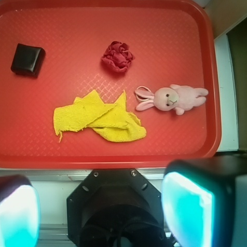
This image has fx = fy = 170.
estimated width of the black box at x=27, y=59:
4.4 centimeters
